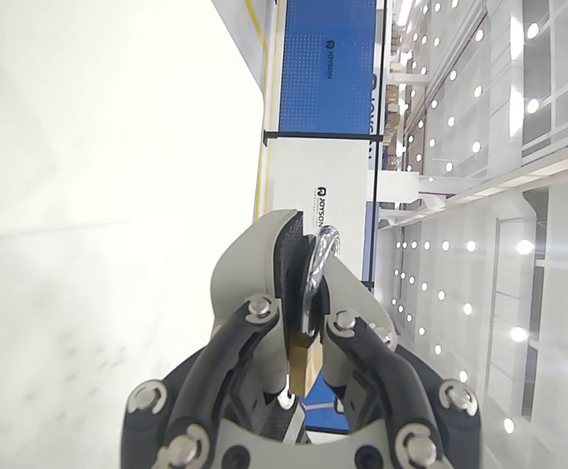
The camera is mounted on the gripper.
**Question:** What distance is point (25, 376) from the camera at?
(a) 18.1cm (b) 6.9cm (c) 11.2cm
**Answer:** a

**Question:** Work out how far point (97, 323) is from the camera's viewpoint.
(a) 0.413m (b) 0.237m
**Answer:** b

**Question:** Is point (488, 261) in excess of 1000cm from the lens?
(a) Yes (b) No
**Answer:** b

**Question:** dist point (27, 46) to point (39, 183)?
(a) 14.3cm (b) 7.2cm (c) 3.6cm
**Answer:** b

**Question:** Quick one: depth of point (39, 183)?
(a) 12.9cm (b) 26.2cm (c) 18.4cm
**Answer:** c

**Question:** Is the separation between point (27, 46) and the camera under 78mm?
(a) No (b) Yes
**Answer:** a

